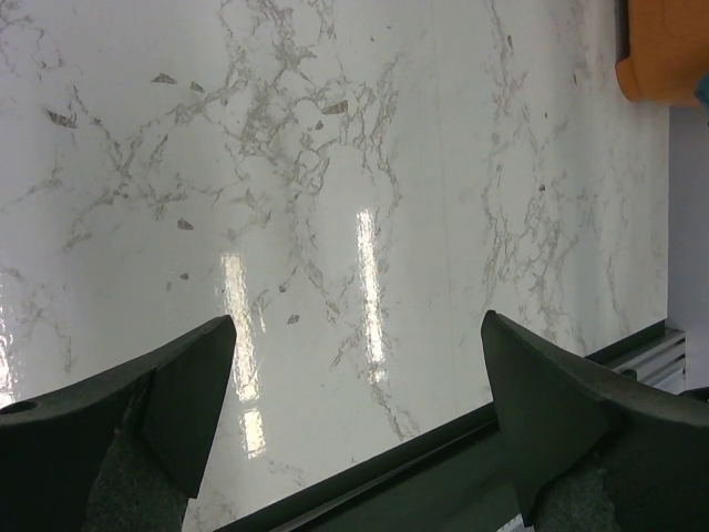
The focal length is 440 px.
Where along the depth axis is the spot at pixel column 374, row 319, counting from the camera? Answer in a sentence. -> The camera is 37.6 centimeters from the spot at pixel column 374, row 319.
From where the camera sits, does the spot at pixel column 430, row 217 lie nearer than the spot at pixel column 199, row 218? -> nope
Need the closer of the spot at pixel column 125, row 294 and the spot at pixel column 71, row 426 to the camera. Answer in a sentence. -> That's the spot at pixel column 71, row 426.
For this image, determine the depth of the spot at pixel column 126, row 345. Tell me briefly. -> Somewhere near 26.7 centimeters.
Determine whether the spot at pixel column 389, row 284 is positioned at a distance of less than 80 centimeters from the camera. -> yep
